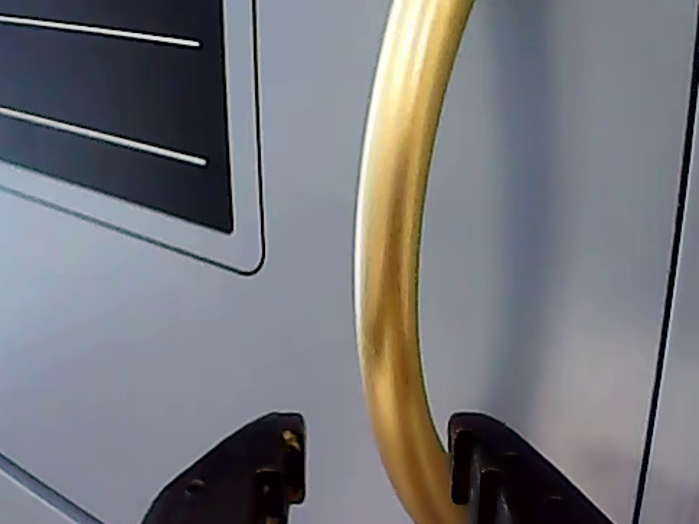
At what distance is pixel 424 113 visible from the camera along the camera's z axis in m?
0.14

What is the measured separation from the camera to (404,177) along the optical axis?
5.54 inches

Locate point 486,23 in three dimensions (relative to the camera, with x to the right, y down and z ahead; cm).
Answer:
(2.3, -3.9, 15.4)

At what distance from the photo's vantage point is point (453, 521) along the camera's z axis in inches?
6.05

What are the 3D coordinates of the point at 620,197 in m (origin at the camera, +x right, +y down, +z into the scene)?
(0.043, -0.010, 0.148)

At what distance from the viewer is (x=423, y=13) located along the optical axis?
0.442ft

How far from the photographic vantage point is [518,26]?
0.494 ft

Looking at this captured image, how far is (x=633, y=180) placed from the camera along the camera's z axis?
14.5 cm

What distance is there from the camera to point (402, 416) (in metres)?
0.15

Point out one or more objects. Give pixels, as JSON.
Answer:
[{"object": "handle", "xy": [395, 210]}]

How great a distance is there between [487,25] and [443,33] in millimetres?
22

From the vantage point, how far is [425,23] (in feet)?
0.44

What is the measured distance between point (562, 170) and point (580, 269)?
0.02 meters
